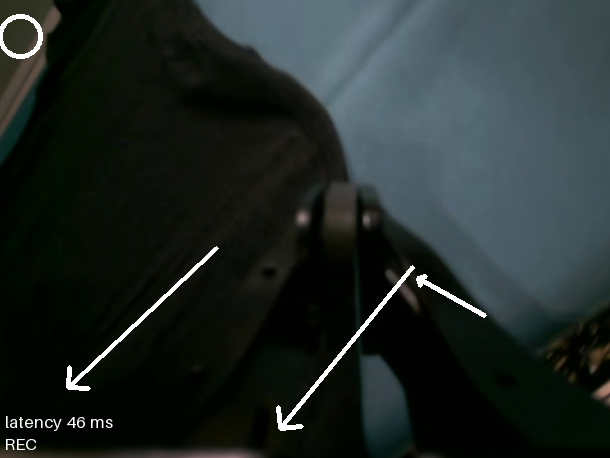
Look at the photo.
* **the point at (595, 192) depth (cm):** 15
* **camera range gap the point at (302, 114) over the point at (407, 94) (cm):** 4
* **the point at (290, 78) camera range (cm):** 29
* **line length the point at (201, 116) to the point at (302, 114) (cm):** 12
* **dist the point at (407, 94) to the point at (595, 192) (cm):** 11
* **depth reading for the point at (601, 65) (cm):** 16
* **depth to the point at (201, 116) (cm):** 35
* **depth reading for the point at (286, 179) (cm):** 26
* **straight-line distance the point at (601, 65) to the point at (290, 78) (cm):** 19
